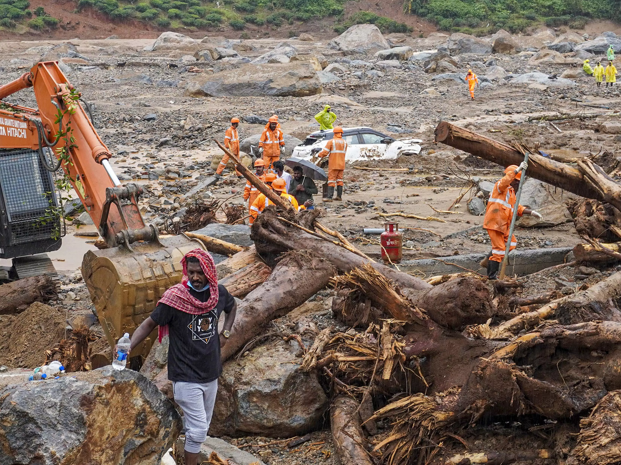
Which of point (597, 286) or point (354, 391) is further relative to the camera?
point (597, 286)

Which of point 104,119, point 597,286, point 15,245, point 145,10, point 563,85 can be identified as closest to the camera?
point 597,286

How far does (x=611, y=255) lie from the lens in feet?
29.2

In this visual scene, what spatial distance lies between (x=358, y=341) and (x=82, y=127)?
10.8 feet

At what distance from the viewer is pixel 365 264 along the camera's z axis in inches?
279

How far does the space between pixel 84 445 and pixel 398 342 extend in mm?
2714

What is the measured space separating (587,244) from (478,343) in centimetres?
374

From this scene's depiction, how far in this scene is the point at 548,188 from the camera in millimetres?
13531

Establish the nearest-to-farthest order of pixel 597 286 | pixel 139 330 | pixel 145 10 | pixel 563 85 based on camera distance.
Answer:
pixel 139 330
pixel 597 286
pixel 563 85
pixel 145 10

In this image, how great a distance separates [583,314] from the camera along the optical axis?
6038 millimetres

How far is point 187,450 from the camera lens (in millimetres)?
5121

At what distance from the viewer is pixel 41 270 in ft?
38.2

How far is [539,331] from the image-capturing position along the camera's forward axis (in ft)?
18.9

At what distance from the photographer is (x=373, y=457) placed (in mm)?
5780

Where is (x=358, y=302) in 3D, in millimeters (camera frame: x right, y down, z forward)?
(412, 607, 7141)

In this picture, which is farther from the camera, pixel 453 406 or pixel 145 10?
pixel 145 10

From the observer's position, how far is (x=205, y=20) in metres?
63.0

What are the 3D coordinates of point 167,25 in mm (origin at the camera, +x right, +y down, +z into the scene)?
(-10797, -15705, 62635)

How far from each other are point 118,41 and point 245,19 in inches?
488

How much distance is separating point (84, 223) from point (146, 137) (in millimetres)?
8035

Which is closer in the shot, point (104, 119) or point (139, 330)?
point (139, 330)

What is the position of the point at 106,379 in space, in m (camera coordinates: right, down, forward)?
(-1.13, 0.81, 4.54)

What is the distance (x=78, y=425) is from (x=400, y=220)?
31.1ft
